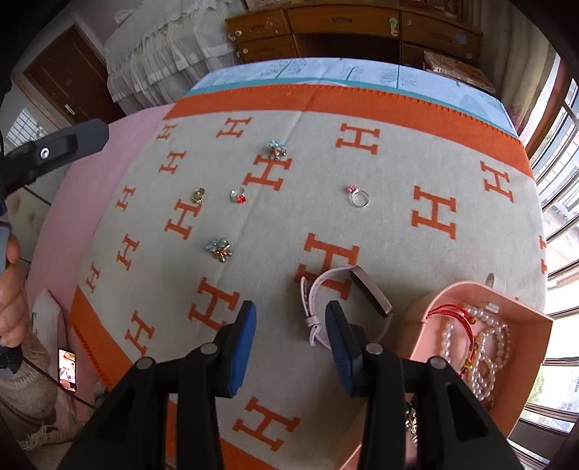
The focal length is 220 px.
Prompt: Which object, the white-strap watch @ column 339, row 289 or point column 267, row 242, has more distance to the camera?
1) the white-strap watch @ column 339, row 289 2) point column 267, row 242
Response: 2)

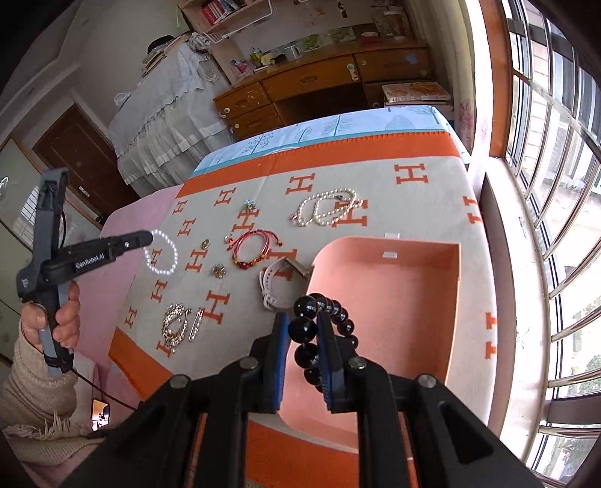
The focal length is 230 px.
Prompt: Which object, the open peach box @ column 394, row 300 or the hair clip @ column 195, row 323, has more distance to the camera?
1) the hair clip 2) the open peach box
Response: 1)

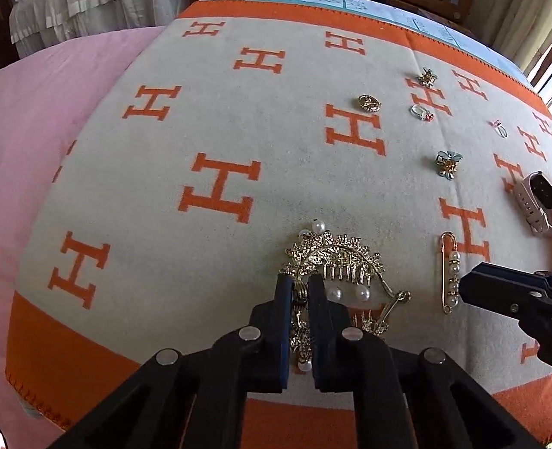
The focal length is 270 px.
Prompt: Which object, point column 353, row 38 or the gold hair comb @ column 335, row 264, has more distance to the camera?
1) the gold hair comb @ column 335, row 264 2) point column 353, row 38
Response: 2)

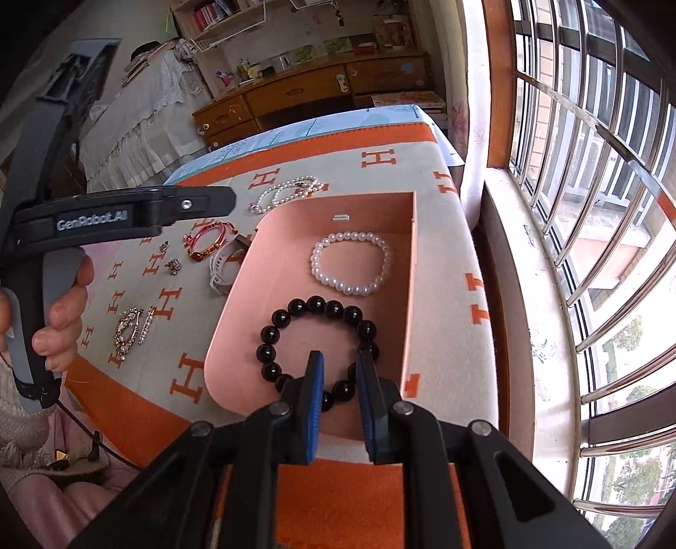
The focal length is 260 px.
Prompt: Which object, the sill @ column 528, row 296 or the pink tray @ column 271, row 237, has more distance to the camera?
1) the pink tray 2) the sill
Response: 2)

